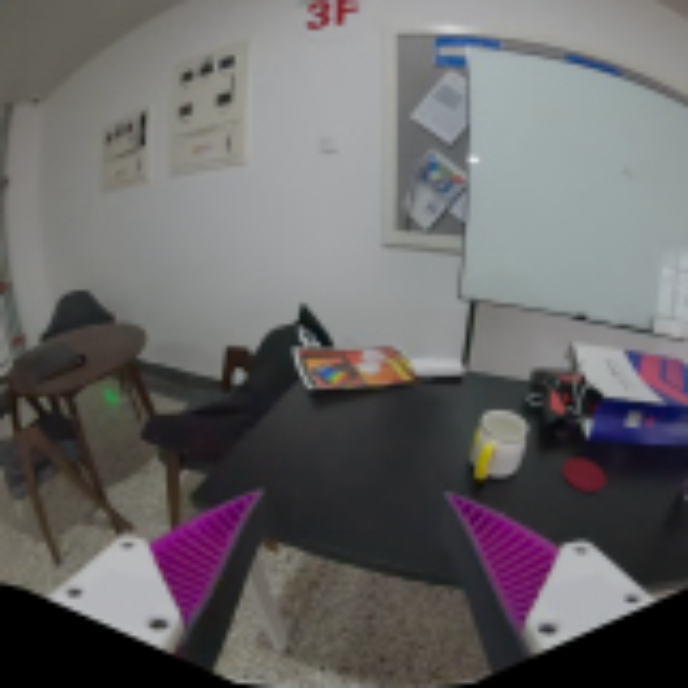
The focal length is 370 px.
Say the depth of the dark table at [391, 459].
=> It's roughly 0.617 m from the lens.
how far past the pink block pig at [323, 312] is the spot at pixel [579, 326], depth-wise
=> I don't see the pink block pig anywhere in the frame.
